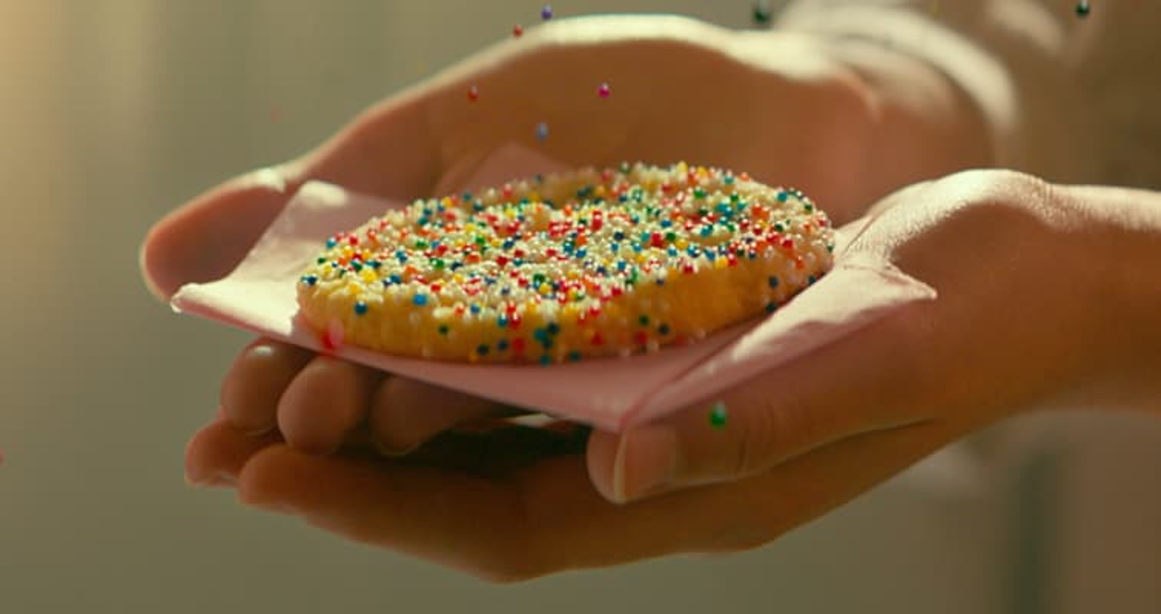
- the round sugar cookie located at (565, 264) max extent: 9 cm
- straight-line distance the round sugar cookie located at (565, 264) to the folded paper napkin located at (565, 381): 4 cm
